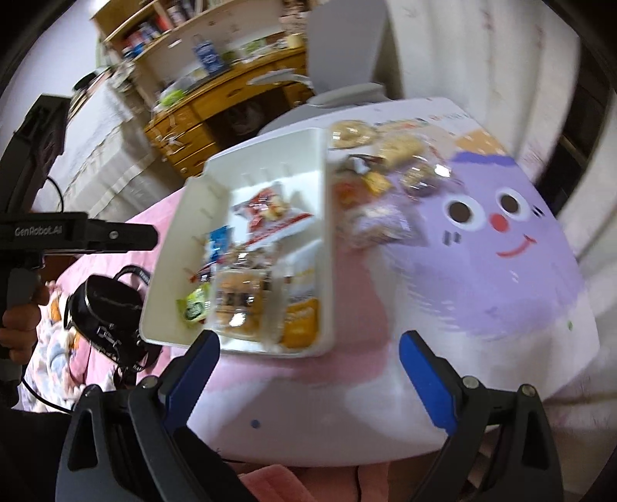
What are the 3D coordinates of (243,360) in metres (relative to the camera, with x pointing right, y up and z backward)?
(-0.085, -0.122, -0.280)

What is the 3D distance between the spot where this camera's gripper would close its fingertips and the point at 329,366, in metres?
0.143

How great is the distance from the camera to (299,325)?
9.35 inches

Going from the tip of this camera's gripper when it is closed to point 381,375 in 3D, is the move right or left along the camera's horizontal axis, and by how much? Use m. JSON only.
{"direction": "right", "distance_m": 0.076}

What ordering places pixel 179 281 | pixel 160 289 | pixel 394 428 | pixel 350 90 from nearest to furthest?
pixel 394 428 < pixel 160 289 < pixel 179 281 < pixel 350 90

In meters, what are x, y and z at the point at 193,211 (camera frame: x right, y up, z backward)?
(-0.202, 0.095, -0.370)

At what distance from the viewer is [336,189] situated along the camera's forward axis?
346 millimetres

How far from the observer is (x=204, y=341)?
3.89 inches

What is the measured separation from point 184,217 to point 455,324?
16.47 inches

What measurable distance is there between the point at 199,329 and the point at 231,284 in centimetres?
10.2

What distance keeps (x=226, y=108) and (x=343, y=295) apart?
49.08 inches

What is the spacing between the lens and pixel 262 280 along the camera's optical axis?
271mm

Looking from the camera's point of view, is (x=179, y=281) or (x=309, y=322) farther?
(x=179, y=281)

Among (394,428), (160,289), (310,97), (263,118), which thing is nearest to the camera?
(394,428)

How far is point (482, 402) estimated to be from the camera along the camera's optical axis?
0.055 m

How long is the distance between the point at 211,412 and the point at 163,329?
0.438 ft

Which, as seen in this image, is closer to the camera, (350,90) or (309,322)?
(309,322)

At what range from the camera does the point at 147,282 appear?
59.8cm

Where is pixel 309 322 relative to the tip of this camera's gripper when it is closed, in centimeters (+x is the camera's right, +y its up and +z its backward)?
(-0.2, -2.0, -10.4)

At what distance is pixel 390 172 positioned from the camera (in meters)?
0.341

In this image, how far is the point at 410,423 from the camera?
19.3cm

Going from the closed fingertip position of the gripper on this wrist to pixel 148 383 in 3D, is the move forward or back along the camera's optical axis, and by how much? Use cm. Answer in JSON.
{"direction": "back", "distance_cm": 6.3}

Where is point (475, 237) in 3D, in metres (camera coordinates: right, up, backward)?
(0.221, 0.039, -0.259)

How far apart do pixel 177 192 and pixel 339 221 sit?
28.28 inches

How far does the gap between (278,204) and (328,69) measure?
80.2 cm

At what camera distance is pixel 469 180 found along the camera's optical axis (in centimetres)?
29.8

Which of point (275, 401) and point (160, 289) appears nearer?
point (275, 401)
